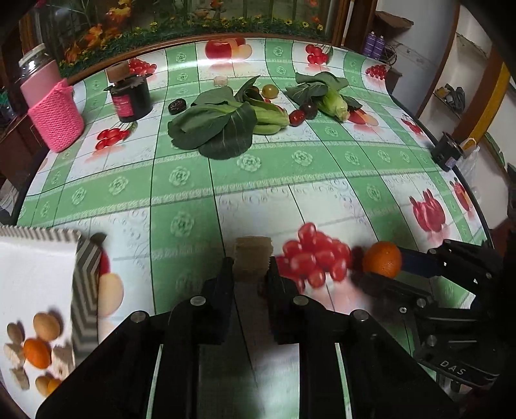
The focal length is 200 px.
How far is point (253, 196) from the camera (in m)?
0.172
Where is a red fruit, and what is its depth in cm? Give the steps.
Location: (303, 262)
Opposite edges: (302, 252), (302, 276)
Size in the image = 276 - 252 = 24 px
True size ≈ 1.8 cm
Depth = focal length × true size / size in the image = 200 × 1.8 / 24 = 15.0 cm
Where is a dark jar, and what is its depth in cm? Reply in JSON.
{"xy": [129, 91], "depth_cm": 19.3}
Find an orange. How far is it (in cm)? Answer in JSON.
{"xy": [382, 259], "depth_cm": 11.0}
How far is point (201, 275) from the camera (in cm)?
13.5
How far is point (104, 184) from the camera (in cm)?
17.1
